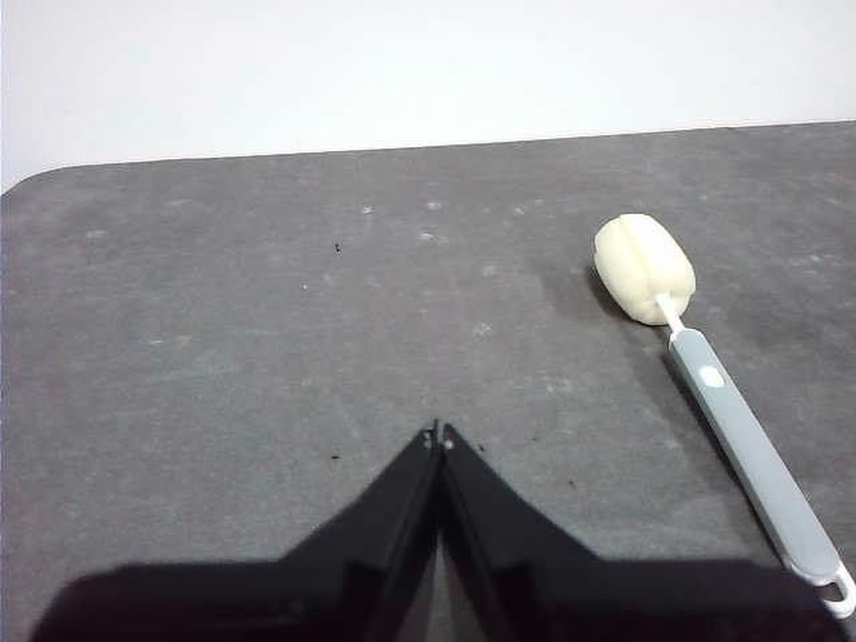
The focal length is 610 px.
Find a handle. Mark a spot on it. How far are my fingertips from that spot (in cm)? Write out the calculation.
Where the fingertips would meet: pixel (437, 444), depth ≈ 13.3 cm
Handle: pixel (804, 545), depth ≈ 23.8 cm
Ahead = object depth − fingertip depth = 23.8 − 13.3 = 10.5 cm
Right of the fingertips ≈ 14.3 cm
Down from the fingertips ≈ 6.0 cm
Straight-line distance = √(ahead² + right² + down²) = √(10.5² + 14.3² + 6.0²) = 18.7 cm
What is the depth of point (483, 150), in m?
0.710
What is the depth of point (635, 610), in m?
0.052
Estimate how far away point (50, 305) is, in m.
0.425
